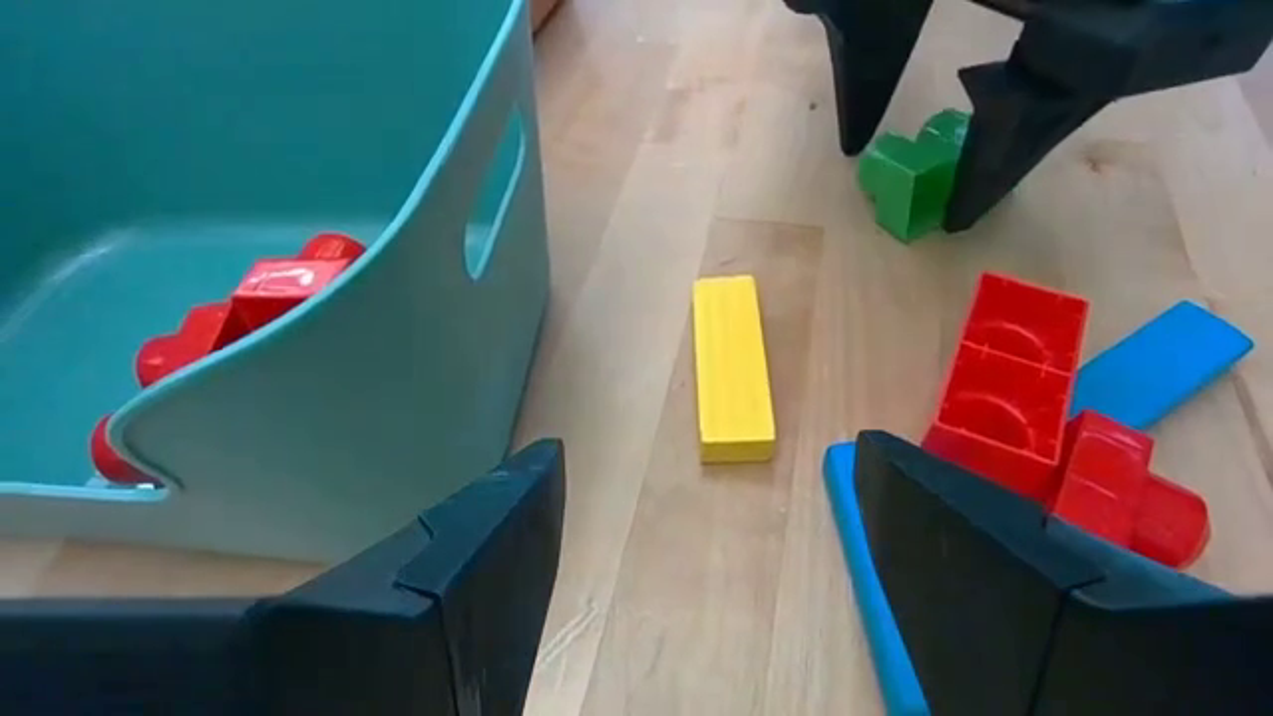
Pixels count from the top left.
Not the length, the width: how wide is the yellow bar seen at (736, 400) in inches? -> roughly 0.9 inches
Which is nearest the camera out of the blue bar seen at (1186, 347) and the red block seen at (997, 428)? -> the red block
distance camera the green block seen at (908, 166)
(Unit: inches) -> roughly 9.7 inches
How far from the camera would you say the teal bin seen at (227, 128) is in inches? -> roughly 10.2 inches
